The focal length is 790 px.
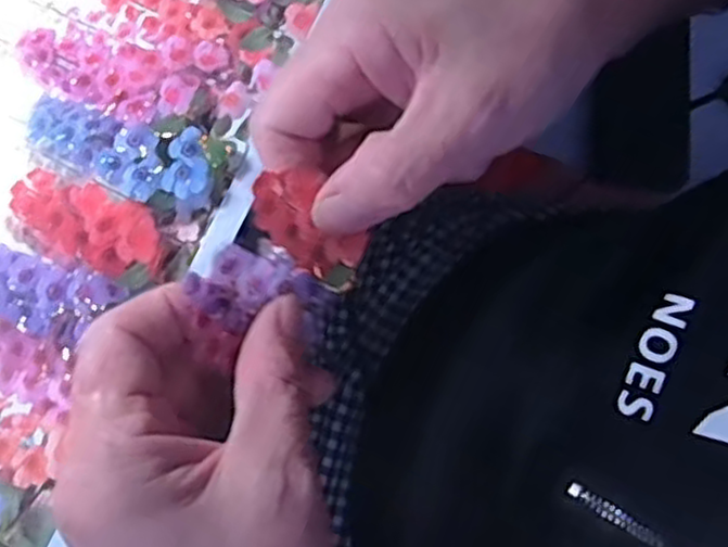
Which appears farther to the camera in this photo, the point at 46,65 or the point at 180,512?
the point at 46,65

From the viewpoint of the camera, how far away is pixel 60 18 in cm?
30.9

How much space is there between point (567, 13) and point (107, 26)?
0.186 meters

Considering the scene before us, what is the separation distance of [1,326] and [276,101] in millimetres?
139

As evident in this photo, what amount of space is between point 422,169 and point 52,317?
152 millimetres

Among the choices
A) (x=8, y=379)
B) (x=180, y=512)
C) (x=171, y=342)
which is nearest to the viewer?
(x=180, y=512)

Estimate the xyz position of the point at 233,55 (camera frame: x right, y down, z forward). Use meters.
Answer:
(-0.053, -0.088, 0.312)

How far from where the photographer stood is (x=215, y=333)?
0.760 ft

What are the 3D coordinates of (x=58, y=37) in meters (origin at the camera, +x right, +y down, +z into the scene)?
(-0.124, -0.096, 0.308)

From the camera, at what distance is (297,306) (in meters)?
0.236

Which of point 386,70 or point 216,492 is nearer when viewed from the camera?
point 216,492

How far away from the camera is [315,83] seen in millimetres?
227

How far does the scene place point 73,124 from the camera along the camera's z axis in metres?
0.297

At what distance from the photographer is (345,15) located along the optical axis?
22.1 centimetres

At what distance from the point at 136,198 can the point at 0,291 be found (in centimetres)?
6.1

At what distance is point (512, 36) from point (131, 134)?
15.3cm

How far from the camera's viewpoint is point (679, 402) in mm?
253

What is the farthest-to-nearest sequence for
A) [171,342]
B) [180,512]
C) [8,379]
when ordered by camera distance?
[8,379], [171,342], [180,512]

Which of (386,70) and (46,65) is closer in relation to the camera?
(386,70)

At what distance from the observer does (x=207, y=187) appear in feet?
0.960

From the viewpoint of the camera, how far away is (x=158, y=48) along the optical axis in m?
0.310

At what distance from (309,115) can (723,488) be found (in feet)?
0.516

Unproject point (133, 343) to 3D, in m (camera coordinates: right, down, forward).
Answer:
(-0.062, 0.019, 0.212)
